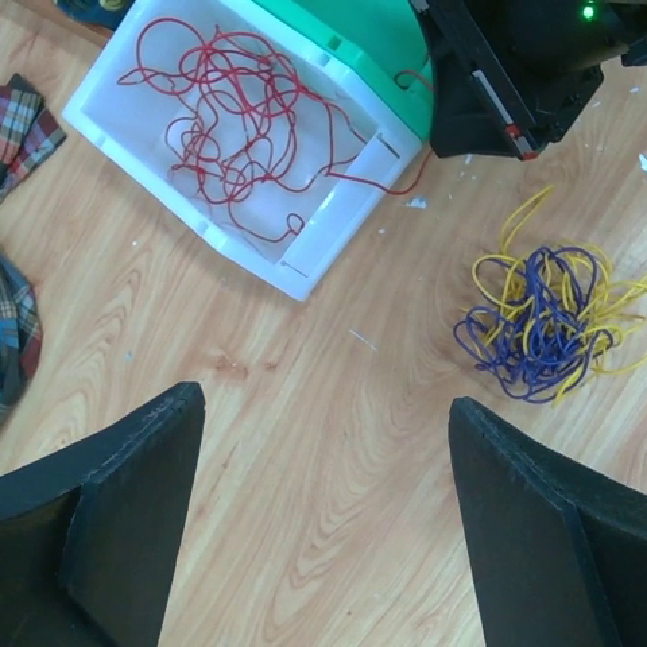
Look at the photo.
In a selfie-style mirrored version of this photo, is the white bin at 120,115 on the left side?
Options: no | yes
no
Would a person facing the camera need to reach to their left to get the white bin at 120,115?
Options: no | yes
no
